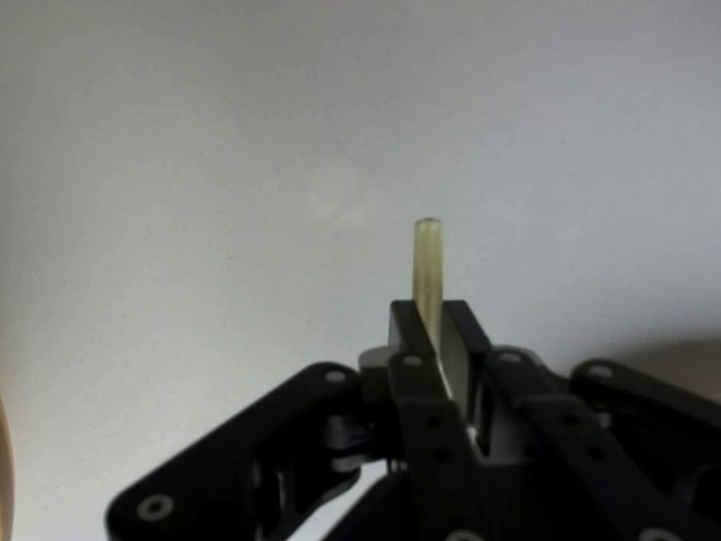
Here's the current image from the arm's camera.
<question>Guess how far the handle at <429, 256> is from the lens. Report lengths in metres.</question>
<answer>0.159 m</answer>
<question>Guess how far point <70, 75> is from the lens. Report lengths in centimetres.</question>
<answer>20.5 cm</answer>
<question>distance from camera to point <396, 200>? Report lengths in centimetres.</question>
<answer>21.1 cm</answer>
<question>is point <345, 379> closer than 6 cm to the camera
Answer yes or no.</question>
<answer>No</answer>
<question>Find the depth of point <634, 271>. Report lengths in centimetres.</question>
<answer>21.2 cm</answer>
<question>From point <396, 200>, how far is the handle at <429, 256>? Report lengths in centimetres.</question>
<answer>5.7 cm</answer>
